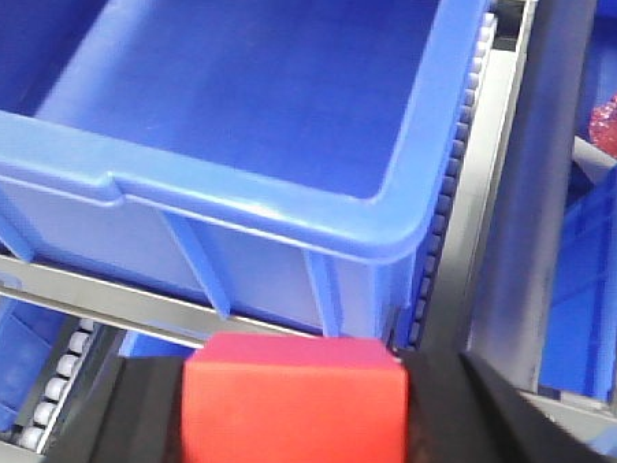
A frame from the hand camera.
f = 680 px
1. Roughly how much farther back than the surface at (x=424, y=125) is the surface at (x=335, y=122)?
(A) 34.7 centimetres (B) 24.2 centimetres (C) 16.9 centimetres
(B)
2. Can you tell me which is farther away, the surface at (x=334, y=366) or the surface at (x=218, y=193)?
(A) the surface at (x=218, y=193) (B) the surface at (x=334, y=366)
(A)
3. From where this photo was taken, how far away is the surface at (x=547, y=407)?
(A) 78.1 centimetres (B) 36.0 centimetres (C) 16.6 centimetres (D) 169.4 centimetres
(B)
